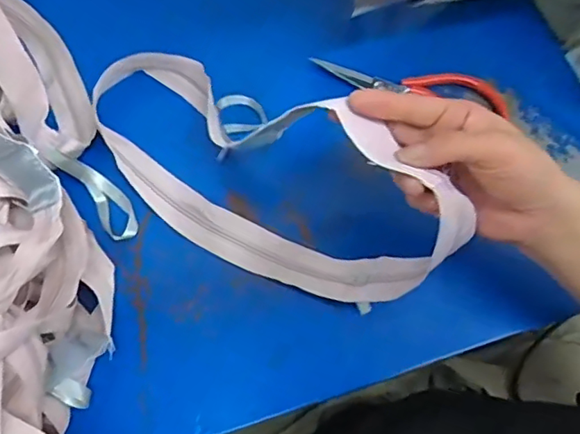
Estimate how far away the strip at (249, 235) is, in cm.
46.6
